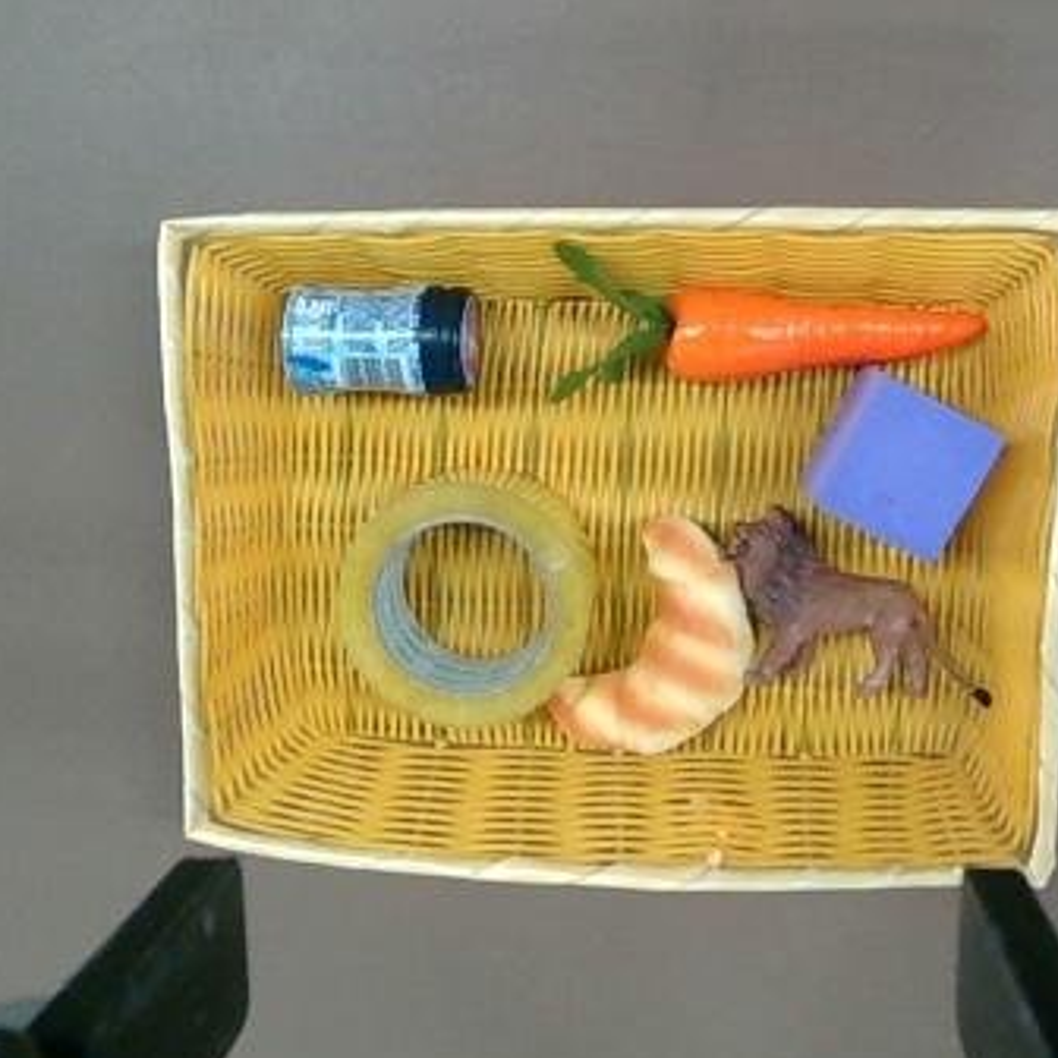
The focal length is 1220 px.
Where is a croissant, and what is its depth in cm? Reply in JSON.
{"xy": [647, 706], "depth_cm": 55.6}
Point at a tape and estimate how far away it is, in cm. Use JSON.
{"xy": [445, 684], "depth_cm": 55.2}
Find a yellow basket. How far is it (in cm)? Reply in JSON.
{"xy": [817, 785], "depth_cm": 57.1}
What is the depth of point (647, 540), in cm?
56.3
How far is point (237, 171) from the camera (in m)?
0.57
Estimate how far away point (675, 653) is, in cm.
55.3
